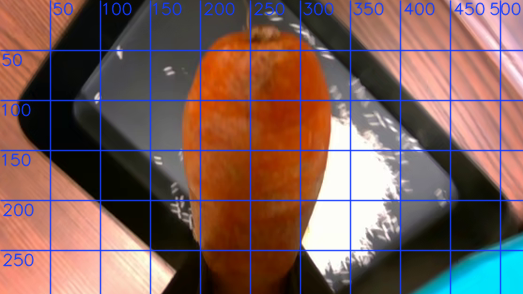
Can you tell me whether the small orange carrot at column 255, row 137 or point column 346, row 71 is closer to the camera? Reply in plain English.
The small orange carrot at column 255, row 137, it seems.
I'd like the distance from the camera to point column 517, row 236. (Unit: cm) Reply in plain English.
Its depth is about 21.8 cm.
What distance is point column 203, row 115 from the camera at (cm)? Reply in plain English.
It's about 6.1 cm away.
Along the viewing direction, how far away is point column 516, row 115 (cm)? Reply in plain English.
Close to 20.0 cm.
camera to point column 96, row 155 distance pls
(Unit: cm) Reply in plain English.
About 22.6 cm from the camera.
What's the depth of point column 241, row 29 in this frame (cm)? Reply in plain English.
About 20.0 cm.
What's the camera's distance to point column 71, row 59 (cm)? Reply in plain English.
Close to 19.9 cm.
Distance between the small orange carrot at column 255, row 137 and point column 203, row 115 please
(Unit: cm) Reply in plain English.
Best guess: 1.2 cm.
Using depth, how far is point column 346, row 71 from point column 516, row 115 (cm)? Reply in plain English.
It's about 11.2 cm.
